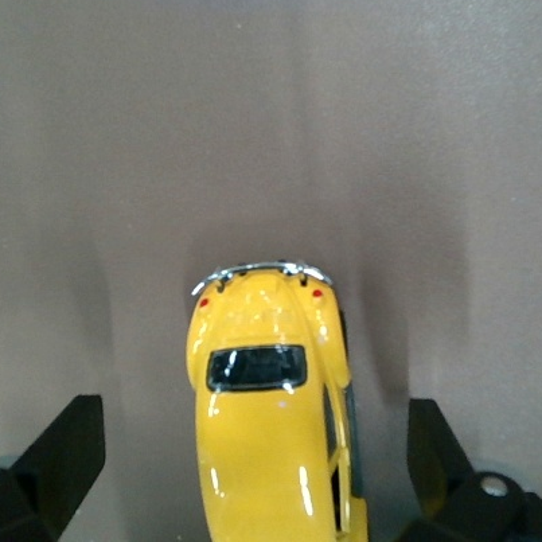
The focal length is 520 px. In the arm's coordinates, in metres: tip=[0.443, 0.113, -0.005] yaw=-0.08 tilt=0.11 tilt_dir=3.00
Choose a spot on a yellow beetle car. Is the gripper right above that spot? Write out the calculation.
Yellow beetle car: pixel (266, 433)
Where the gripper would land: (260, 410)
Offset right in the image: about 0.008 m
Offset up in the image: about 0.011 m (measured parallel to the ground, though from here the point appears below the landing spot)
Image right, in the arm's axes = (cos(yaw), sin(yaw)) = (cos(-0.08), sin(-0.08)) = (0.997, -0.080)
Image up, in the arm's axes = (-sin(yaw), cos(yaw)) = (0.080, 0.997)
Move = offset right * image right + offset up * image up = 0.008 * (0.997, -0.080) + 0.011 * (0.080, 0.997) = (0.009, 0.010) m
New position = tip + move = (0.443, 0.113) + (0.009, 0.010) = (0.452, 0.123) m
Distance to move = sqrt(0.009^2 + 0.010^2) = 0.013 m
Lined up (within 0.02 m)? 0.013 < 0.02, so yes
